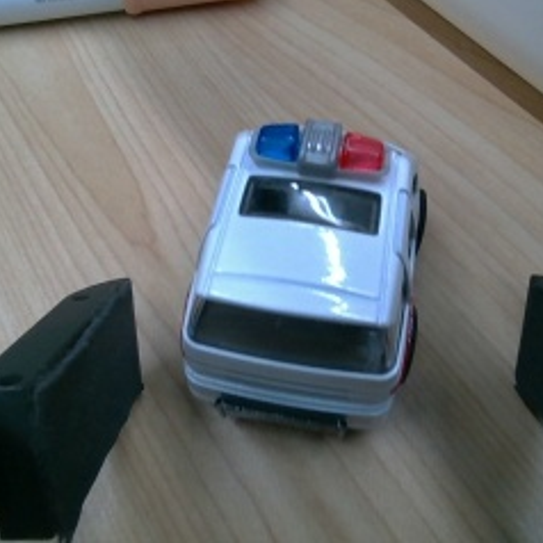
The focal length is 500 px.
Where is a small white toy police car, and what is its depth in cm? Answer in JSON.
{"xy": [306, 277], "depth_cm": 7.5}
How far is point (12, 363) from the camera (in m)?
0.06
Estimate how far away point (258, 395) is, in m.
0.09
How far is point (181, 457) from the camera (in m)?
0.09
